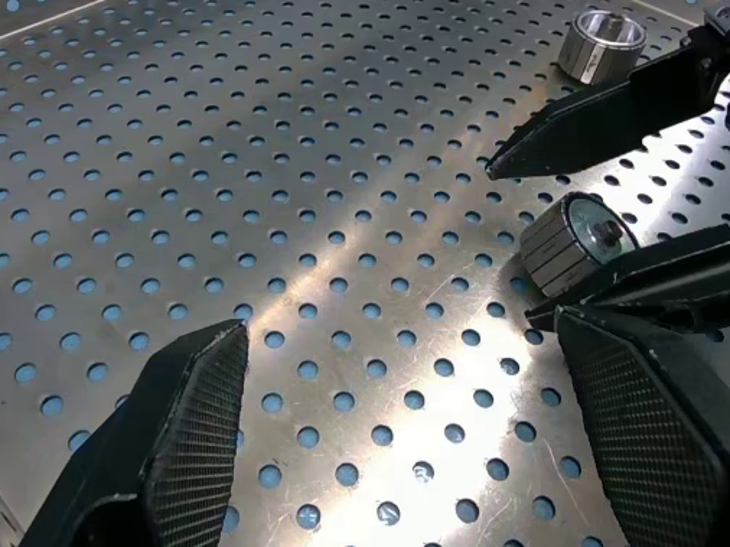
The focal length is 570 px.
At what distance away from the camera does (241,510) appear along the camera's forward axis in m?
0.154

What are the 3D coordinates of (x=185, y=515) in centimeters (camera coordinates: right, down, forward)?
(-2.3, 3.1, 7.1)

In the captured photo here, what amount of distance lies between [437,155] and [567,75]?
109 millimetres

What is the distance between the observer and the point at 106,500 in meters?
0.060

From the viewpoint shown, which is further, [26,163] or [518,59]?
[518,59]

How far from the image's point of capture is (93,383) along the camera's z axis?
170mm

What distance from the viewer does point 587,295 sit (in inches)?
6.36

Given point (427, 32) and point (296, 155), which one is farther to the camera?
point (427, 32)

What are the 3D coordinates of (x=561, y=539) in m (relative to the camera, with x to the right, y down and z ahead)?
(0.055, 0.074, 0.161)

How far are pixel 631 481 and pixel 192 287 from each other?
15.2cm

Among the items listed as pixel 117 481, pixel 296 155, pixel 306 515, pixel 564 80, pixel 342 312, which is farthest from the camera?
pixel 564 80

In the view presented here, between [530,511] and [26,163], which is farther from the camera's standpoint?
[26,163]

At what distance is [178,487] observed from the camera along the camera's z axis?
0.229 feet

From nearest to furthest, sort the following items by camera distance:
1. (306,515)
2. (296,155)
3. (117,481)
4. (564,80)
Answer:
(117,481) → (306,515) → (296,155) → (564,80)

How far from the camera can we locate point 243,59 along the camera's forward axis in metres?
0.286

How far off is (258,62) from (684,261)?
8.83 inches

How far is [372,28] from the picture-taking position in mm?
320

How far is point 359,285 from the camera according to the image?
205mm

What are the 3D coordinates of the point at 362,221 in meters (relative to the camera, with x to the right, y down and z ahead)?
(-0.001, -0.021, 0.227)

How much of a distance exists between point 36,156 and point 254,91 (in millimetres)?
101

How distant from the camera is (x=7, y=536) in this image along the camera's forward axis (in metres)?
0.136

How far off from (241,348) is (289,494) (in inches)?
2.82
